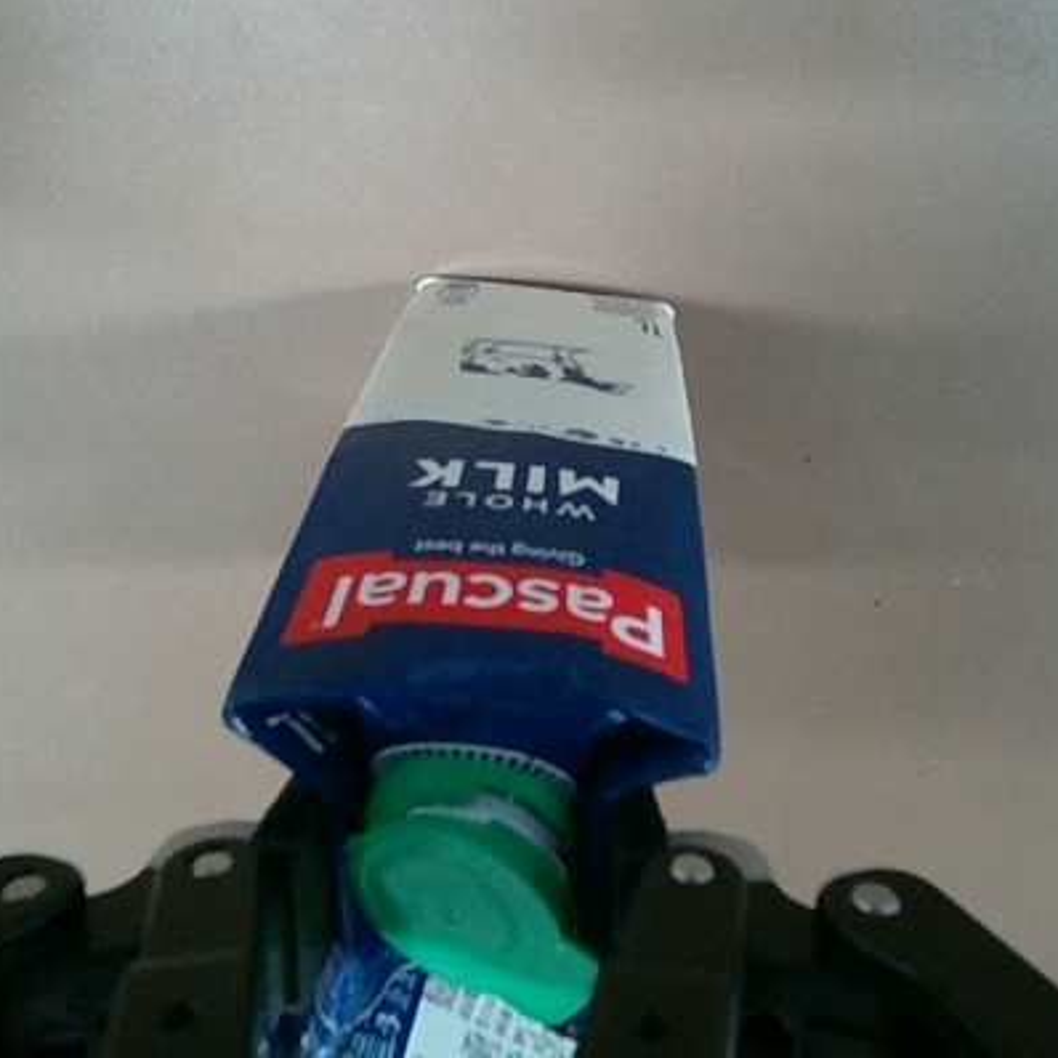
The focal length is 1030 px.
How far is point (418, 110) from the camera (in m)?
0.28
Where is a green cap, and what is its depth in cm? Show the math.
Position in the image: (461, 883)
Opposite edges: (448, 980), (527, 757)
Apparent size = sqrt((527 - 448)^2 + (980 - 757)^2) = 237 px
True size: about 3.1 cm
Depth = focal length * true size / apparent size = 1030 * 3.1 / 237 = 13.5 cm
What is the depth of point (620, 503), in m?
0.17
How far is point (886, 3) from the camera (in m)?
0.27
